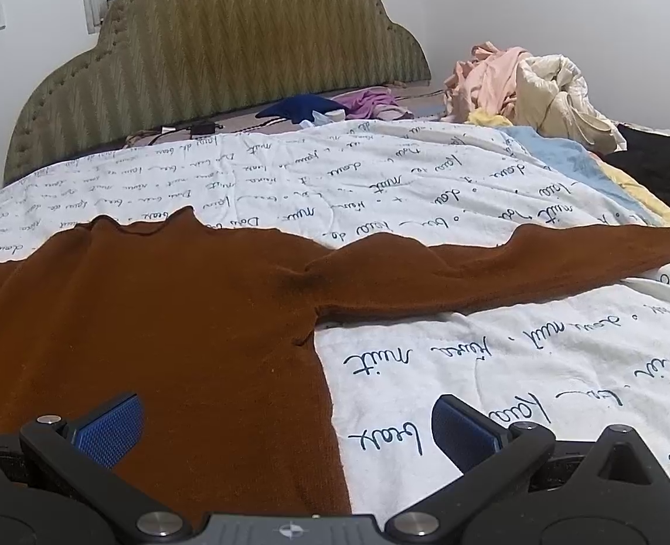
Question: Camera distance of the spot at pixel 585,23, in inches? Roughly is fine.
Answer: 64 inches.

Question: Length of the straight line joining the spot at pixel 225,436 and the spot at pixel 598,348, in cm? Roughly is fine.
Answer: 25 centimeters.

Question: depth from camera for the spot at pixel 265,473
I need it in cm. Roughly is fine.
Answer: 20 centimeters.

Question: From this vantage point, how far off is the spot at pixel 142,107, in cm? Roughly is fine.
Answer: 130 centimeters.

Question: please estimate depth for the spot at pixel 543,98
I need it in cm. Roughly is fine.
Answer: 87 centimeters.

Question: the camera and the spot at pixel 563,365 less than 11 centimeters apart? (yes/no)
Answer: No.

